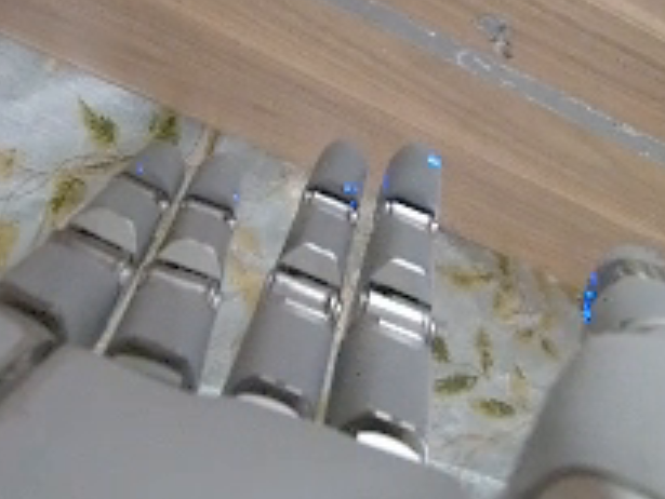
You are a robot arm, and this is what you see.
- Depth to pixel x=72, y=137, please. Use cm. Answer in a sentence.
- The range from the camera to pixel x=72, y=137 is 50.6 centimeters.
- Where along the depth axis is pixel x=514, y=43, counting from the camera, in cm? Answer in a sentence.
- The camera sees pixel x=514, y=43 at a depth of 29.9 centimeters.
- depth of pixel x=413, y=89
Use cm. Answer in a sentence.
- Pixel x=413, y=89 sits 36.6 centimeters from the camera.
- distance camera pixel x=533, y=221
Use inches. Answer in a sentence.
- Looking through the camera, pixel x=533, y=221 is about 19.5 inches away.
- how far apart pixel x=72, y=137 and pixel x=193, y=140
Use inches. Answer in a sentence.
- The straight-line distance between pixel x=72, y=137 and pixel x=193, y=140 is 3.3 inches.
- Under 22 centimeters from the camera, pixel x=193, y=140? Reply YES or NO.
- NO.
